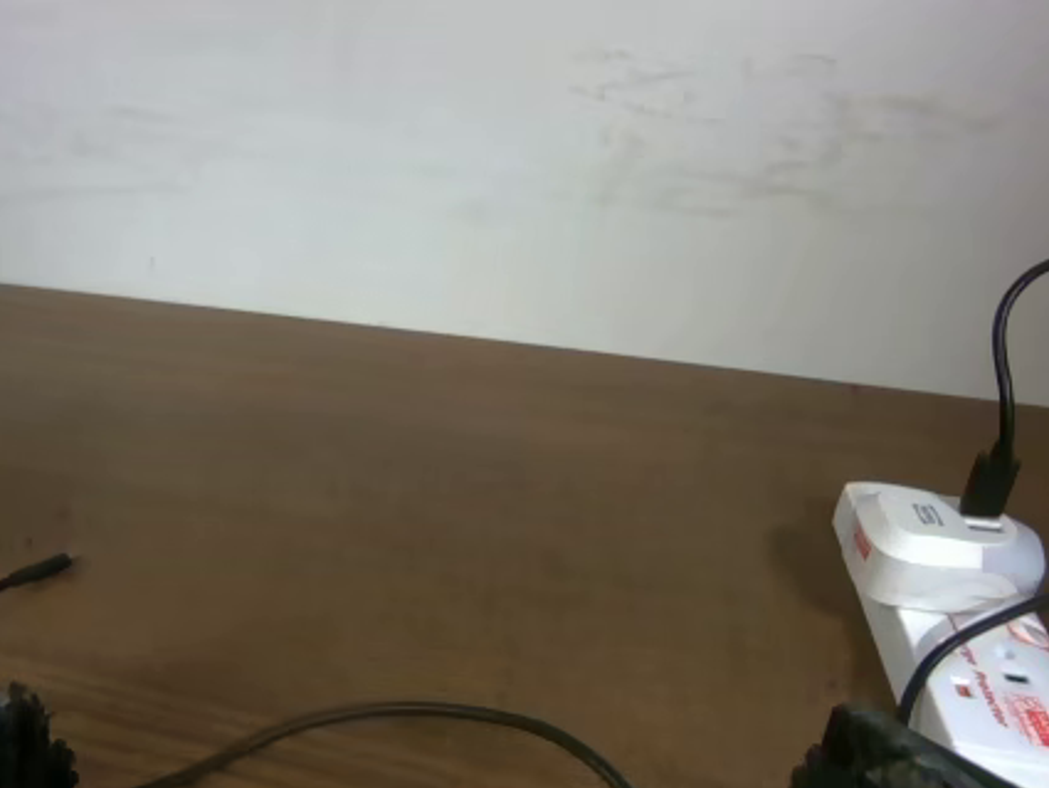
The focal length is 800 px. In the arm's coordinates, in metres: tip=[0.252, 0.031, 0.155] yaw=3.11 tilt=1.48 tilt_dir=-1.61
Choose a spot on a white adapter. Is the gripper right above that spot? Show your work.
White adapter: at (944, 566)
Spot straight below the gripper: below the image
Offset right in the image ≈ 0.208 m
Offset up in the image ≈ 0.190 m
Image right, in the arm's axes = (cos(yaw), sin(yaw)) = (cos(3.11), sin(3.11)) = (-1.000, 0.032)
Image up, in the arm's axes = (-sin(yaw), cos(yaw)) = (-0.032, -1.000)
Move = offset right · image right + offset up · image up = 0.208 · (-1.000, 0.032) + 0.190 · (-0.032, -1.000) = (-0.214, -0.183) m
Target = tip + move = (0.252, 0.031) + (-0.214, -0.183) = (0.038, -0.152) m
Length of the move = √((-0.214)² + (-0.183)²) = 0.282 m
Lined up (within 0.02 m)? 0.282 ≥ 0.02, so no
